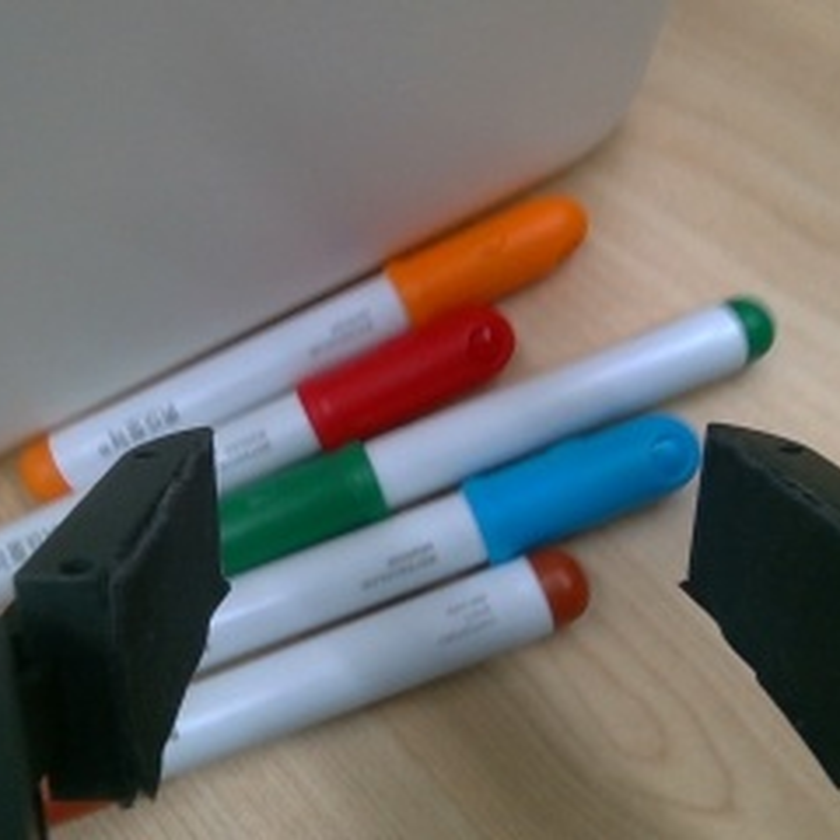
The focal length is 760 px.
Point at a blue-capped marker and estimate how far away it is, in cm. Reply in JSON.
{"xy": [617, 467], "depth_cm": 14.5}
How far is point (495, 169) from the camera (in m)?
0.16
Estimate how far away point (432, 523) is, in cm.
14.4
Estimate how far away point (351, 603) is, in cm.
14.3
